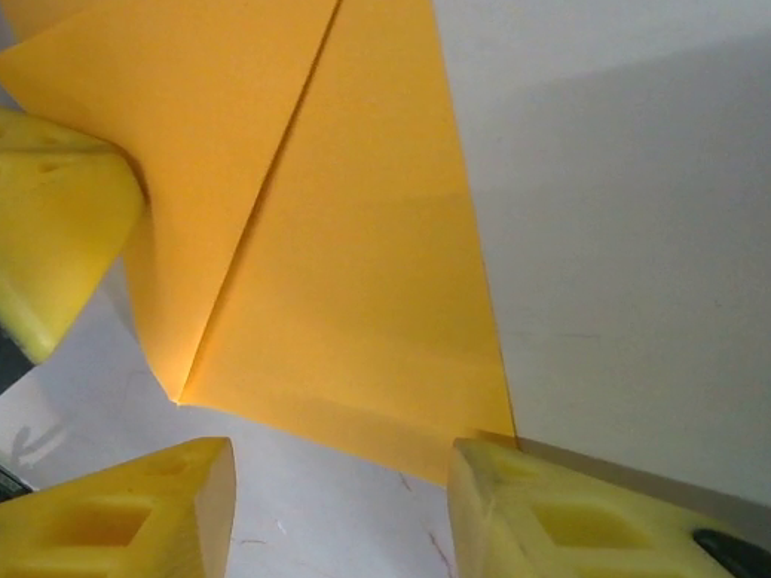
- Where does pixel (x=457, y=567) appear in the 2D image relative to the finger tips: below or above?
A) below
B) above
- A) below
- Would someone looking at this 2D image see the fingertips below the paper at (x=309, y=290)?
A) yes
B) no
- A) yes
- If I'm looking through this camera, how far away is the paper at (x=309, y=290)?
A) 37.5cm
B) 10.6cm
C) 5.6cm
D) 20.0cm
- B) 10.6cm
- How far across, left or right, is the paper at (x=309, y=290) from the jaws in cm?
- 0.6cm left
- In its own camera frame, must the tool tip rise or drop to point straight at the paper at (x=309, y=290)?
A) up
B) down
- A) up
